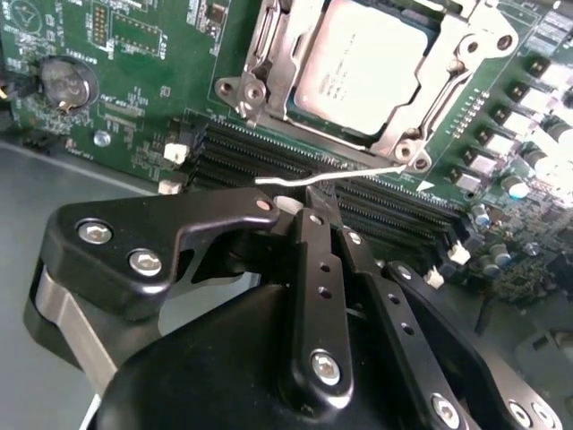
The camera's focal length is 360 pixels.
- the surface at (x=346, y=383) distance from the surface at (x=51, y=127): 18.3 centimetres
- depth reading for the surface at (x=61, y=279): 7.1 centimetres
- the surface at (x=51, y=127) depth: 17.3 centimetres
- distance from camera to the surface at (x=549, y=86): 13.6 centimetres
